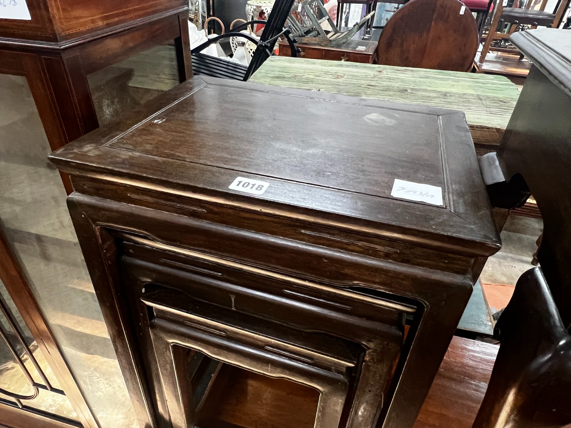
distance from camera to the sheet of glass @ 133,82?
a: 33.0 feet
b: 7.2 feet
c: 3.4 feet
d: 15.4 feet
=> c
